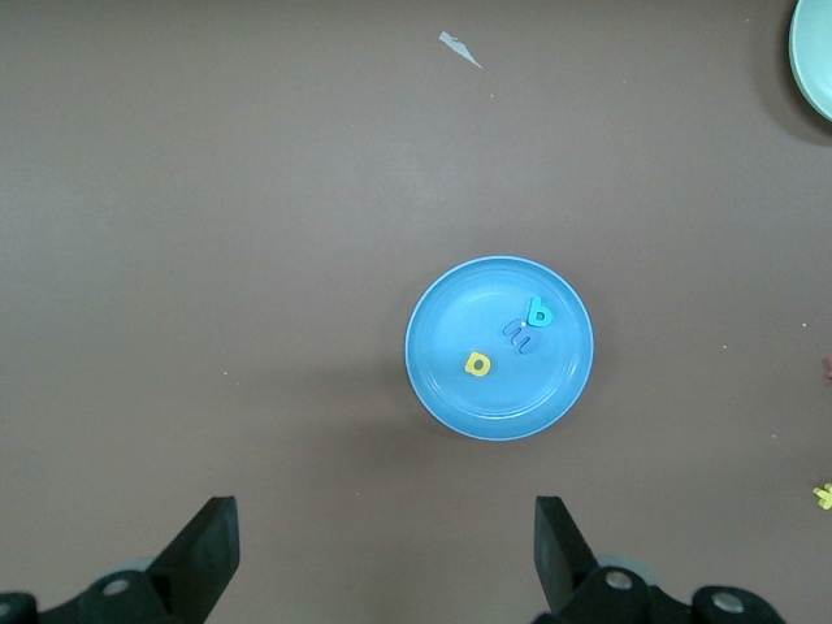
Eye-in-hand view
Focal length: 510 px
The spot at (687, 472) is 0.0 inches above the table.
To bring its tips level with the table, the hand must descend 15.3 inches.
